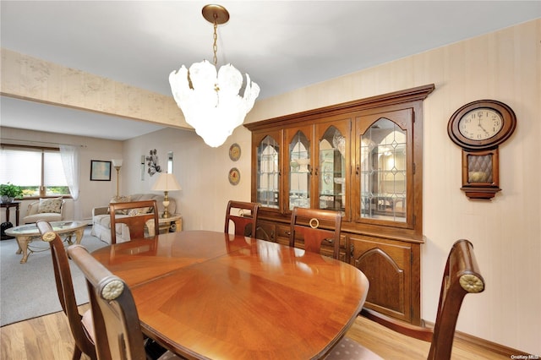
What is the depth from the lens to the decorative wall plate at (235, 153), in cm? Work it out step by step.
Opposite edges: (235, 143), (235, 161)
Real span parallel to the image plane ≈ 27.2 cm
Span in pixels = 161 − 143 = 18 px
Focal length ≈ 230 px
Depth = focal length × real span / span in pixels = 230 × 27.2 / 18 = 347.6 cm
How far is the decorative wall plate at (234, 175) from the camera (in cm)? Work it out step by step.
Opposite edges: (234, 167), (234, 185)
Real span parallel to the image plane ≈ 26.4 cm
Span in pixels = 185 − 167 = 18 px
Depth = focal length × real span / span in pixels = 230 × 26.4 / 18 = 337.3 cm
